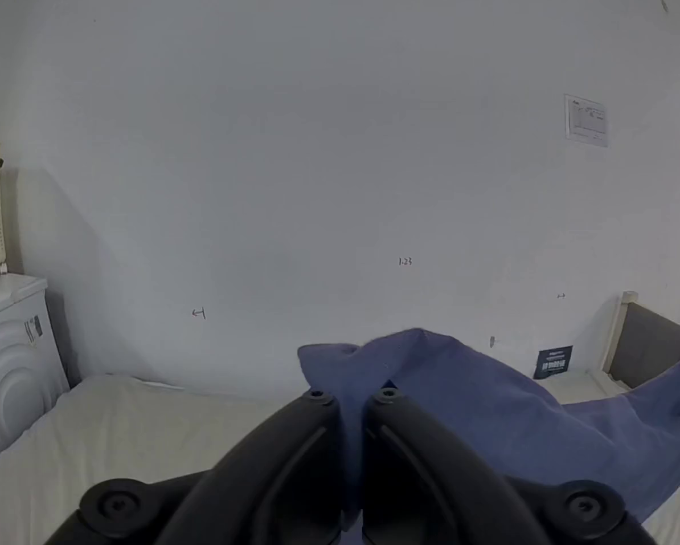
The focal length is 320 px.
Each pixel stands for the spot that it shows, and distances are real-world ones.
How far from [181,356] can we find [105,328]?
1.029 ft

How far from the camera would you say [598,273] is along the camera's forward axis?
1.07 m

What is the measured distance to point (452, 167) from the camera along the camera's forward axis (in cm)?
89.9

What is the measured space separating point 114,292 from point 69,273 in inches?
8.46

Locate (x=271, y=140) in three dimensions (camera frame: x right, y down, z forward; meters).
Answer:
(-0.192, -0.361, 0.831)

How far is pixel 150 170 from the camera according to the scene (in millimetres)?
823

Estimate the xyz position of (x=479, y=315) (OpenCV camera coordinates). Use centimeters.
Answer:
(47.7, 15.7, 105.1)

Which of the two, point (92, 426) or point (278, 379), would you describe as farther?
point (278, 379)

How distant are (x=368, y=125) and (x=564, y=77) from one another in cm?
79.0

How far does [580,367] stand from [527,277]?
559mm

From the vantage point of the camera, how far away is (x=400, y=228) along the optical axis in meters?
0.94

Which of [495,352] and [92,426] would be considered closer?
[92,426]

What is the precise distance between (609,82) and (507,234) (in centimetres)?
83.5

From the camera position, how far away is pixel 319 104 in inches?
31.98

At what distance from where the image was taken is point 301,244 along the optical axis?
0.93 meters

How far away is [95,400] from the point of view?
79.1 centimetres

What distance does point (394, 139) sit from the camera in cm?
86.0

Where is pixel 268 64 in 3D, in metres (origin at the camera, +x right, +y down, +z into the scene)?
(-0.205, -0.575, 0.763)

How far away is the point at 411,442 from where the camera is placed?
76 millimetres

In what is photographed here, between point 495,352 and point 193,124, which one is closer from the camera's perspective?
point 193,124

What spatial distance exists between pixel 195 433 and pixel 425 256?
849 millimetres
